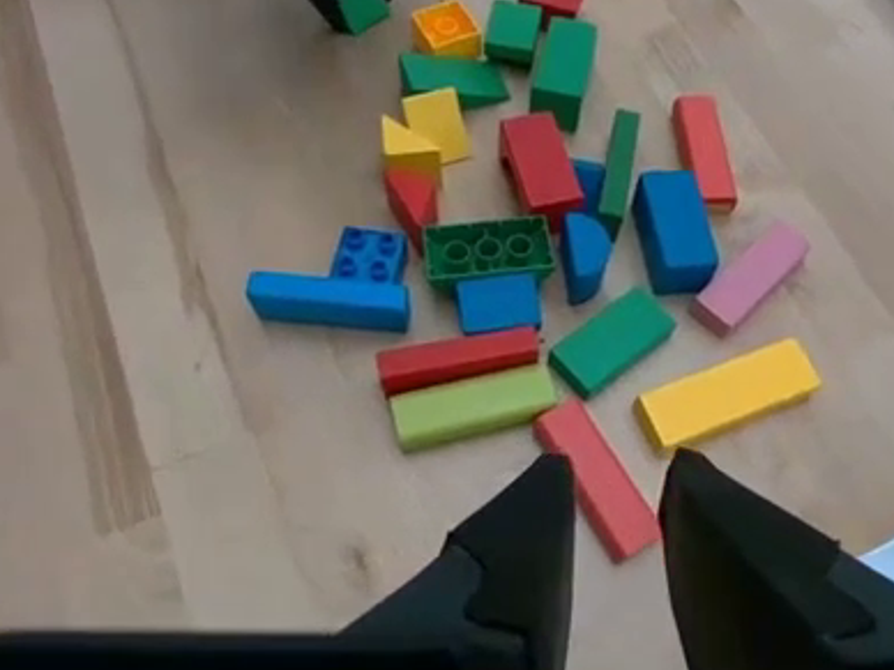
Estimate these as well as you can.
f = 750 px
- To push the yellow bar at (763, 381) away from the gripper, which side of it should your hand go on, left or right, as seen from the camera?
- Left.
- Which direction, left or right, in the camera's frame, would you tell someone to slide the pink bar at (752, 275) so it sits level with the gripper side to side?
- Left.
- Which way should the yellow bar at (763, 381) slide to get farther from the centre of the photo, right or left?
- Right.
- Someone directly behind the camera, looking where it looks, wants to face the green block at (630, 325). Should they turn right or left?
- Right.
